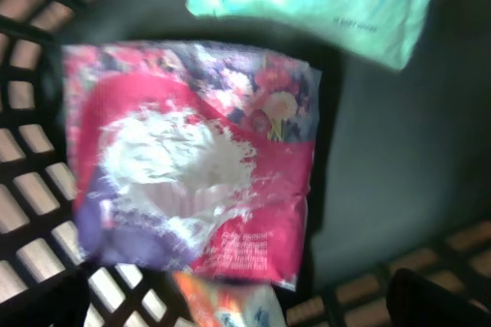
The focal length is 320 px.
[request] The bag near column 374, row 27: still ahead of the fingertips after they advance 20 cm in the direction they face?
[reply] no
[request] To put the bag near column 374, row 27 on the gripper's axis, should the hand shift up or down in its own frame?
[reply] up
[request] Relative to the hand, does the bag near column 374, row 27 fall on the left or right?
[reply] right
